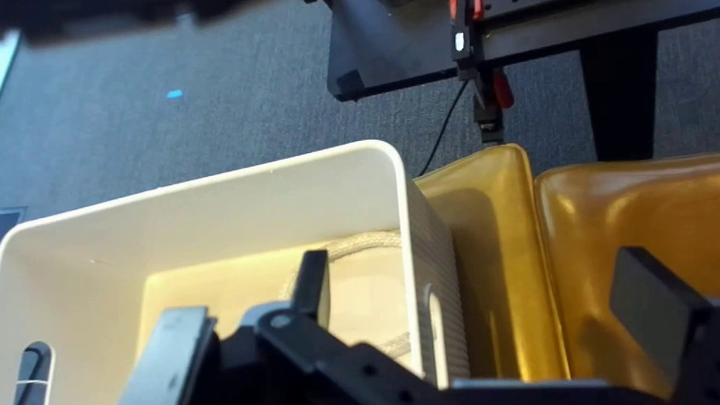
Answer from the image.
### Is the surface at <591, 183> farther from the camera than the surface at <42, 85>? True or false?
false

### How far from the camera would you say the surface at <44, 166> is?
2.06 m

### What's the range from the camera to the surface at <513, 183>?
0.45 m

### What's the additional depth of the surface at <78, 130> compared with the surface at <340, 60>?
1.48 m

